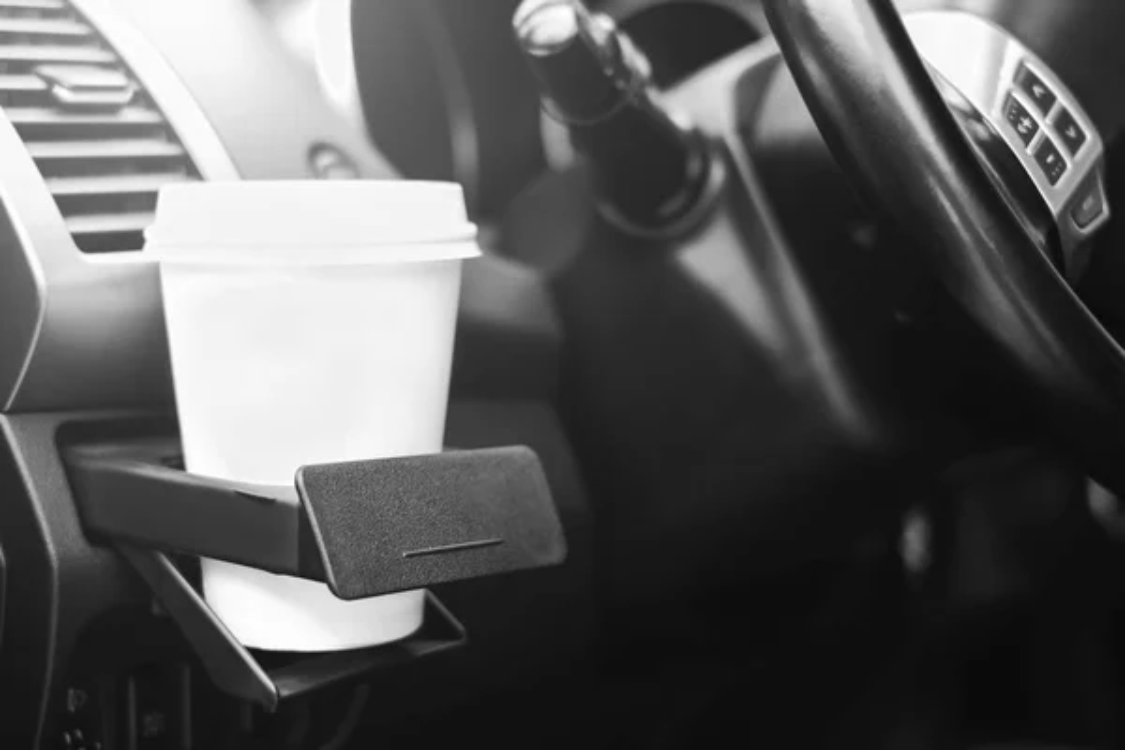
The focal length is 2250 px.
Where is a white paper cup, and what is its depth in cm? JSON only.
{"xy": [308, 359], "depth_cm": 58.7}
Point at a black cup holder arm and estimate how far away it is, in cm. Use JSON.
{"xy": [319, 540], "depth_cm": 58.0}
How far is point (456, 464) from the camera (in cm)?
62.1
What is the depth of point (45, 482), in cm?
63.8
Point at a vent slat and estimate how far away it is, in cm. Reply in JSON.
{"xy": [104, 150], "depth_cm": 67.5}
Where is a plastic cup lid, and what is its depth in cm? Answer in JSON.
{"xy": [310, 222], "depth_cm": 58.7}
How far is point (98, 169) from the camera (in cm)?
67.3
